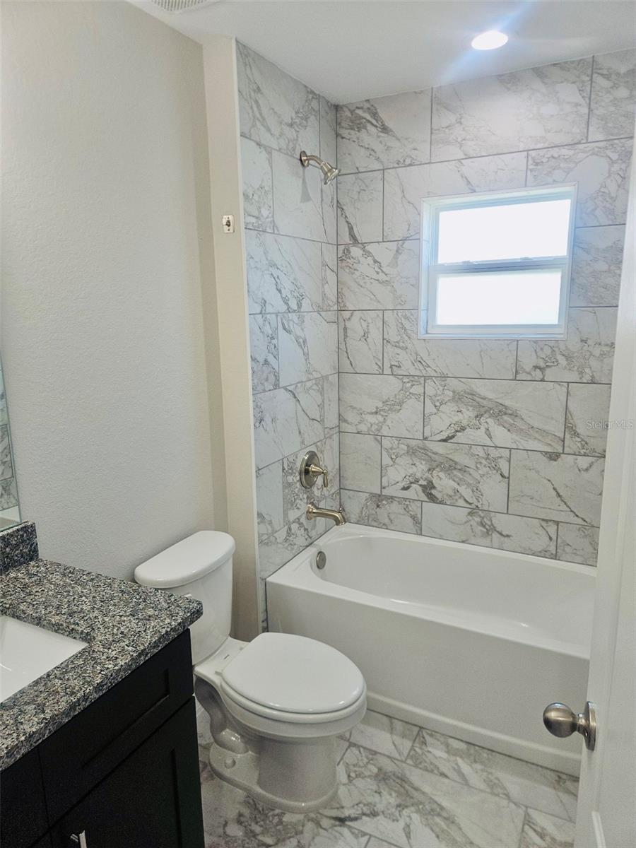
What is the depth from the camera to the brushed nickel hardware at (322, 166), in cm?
234.1
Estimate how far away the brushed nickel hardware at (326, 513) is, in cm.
262.0
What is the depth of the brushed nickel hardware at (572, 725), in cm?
86.6
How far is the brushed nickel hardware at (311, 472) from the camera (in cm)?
261.6
